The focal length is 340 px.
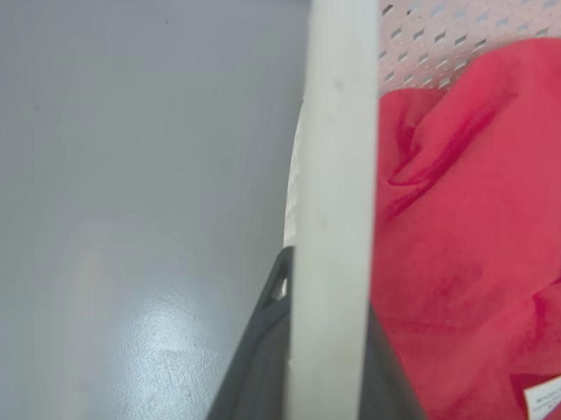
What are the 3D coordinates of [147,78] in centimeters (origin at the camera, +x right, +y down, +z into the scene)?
(-7.8, -7.8, 20.4)

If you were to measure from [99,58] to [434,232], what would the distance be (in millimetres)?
206

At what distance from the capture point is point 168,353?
0.627 ft

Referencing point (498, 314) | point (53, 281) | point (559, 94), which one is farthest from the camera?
point (53, 281)

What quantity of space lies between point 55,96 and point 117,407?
0.569 feet

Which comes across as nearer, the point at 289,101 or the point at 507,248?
the point at 507,248

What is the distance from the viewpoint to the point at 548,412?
13.7cm

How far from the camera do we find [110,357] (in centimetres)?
18.8

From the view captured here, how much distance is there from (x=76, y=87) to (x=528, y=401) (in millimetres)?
275

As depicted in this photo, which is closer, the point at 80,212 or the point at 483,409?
the point at 483,409

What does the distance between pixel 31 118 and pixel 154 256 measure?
0.101 metres

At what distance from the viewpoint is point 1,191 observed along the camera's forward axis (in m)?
0.190

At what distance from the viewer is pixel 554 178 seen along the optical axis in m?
0.130

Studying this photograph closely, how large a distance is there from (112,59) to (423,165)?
0.607 ft

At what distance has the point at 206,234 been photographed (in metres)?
0.200

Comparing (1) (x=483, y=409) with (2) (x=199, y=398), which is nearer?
(1) (x=483, y=409)

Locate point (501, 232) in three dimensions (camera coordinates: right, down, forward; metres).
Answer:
(0.085, 0.009, 0.121)

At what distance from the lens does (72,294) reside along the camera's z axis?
7.44 inches

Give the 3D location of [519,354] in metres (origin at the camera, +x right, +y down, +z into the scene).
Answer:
(0.097, 0.059, 0.126)

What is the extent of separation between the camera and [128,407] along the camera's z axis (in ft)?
0.611

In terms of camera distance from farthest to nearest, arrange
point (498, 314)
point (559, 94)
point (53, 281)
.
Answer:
1. point (53, 281)
2. point (559, 94)
3. point (498, 314)

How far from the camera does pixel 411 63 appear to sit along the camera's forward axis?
0.167 m

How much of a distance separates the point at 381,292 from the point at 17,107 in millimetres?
215
